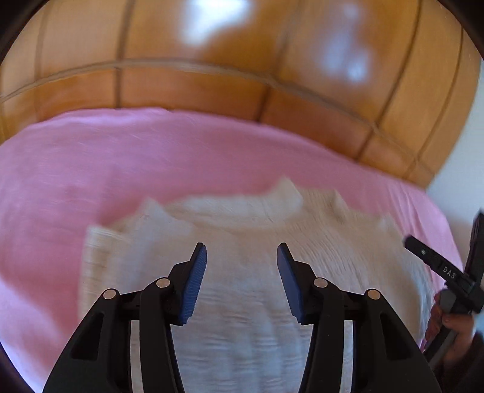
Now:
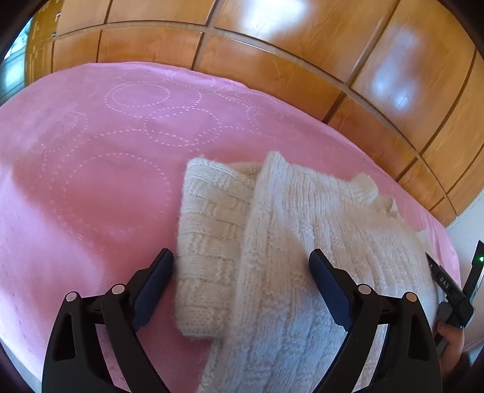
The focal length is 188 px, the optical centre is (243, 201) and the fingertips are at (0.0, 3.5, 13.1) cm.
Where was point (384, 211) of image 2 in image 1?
[320, 215]
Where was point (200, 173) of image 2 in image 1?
[93, 240]
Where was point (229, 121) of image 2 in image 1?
[135, 166]
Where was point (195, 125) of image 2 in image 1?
[102, 182]
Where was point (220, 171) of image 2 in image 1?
[102, 235]
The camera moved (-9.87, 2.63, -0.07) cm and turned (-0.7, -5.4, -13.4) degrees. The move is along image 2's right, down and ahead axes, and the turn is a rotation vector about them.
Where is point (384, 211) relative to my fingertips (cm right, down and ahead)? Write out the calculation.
Same point in image 1: (320, 215)
Lens distortion: too large to triangulate
Estimated depth ≈ 23.1 cm
Right of the camera ≈ 21.9 cm
Down from the camera ≈ 1.5 cm
From the fingertips = (right, down, depth) - fingertips = (21.9, 1.5, 23.1) - (0.0, 3.5, 13.1) = (21.9, -2.0, 10.0) cm
Would the fingertips close on that exact spot? no
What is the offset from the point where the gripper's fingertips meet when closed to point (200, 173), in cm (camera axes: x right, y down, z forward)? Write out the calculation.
Same point in image 1: (93, 240)
Lens distortion: too large to triangulate
Estimated depth ≈ 15.0 cm
Right of the camera = (x - centre x) * depth / focal length = (200 - 243) * 15.0 / 188 = -3.4 cm
Down from the camera = (y - centre y) * depth / focal length = (173 - 201) * 15.0 / 188 = -2.2 cm
From the fingertips = (right, down, depth) - fingertips = (-3.4, -2.2, 15.0) - (0.0, 3.5, 13.1) = (-3.4, -5.7, 1.9) cm
Would the fingertips close on that exact spot? no
